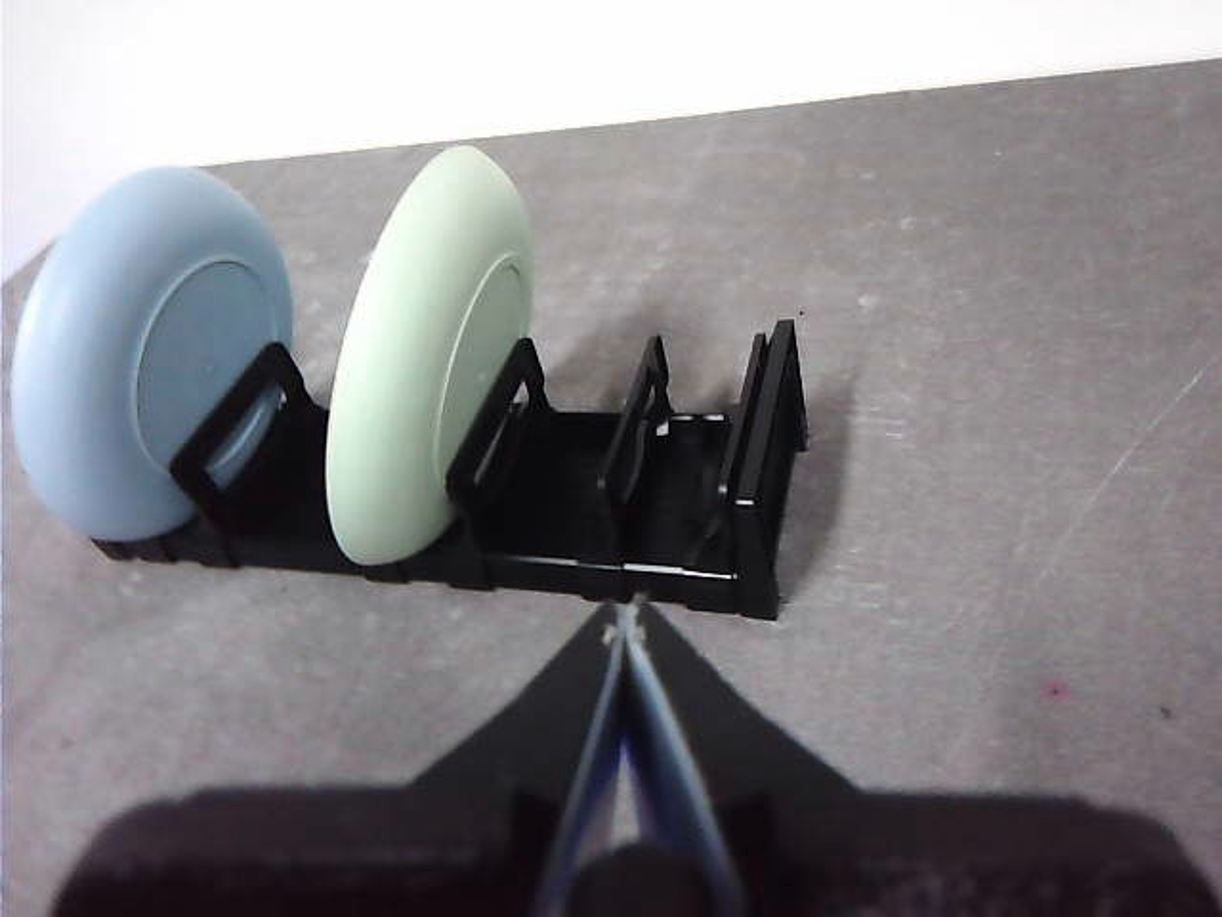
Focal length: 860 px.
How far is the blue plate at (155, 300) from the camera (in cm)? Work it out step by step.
Actual size ≈ 18.1 cm
Edges: (49, 509), (230, 190)
Size in the image = sqrt((230 - 49)^2 + (509 - 190)^2) = 367 px
Distance from the camera = focal length * actual size / size in the image = 860 * 18.1 / 367 = 42.4 cm
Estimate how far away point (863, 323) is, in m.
0.518
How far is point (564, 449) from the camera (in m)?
0.485
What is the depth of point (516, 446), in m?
0.472
